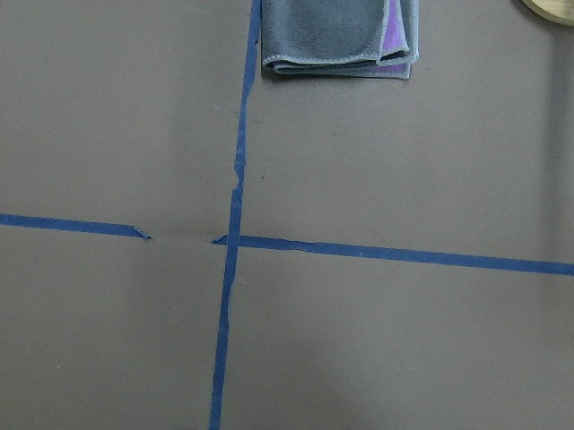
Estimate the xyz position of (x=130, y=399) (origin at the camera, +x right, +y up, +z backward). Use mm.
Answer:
(-138, -164, -363)

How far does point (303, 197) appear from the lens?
36.5 centimetres

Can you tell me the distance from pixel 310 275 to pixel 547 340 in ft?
0.683

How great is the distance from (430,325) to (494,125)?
0.598 ft

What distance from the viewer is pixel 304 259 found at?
36.3 centimetres

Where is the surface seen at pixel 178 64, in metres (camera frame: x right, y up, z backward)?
(-0.099, 0.135, -0.374)

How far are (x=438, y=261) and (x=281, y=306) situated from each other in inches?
5.57

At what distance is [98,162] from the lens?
374 millimetres

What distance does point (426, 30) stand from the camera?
36.7 cm

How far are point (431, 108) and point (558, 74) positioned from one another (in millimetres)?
114

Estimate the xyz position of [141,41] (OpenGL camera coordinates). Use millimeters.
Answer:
(-133, 157, -377)

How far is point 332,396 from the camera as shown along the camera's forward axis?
0.357 meters

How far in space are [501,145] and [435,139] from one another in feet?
0.187

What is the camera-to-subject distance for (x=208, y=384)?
361 mm

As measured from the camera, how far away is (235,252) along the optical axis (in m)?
0.365

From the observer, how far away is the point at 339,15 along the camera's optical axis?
356 millimetres

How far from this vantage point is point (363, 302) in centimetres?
35.9

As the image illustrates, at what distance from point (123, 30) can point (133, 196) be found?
152mm
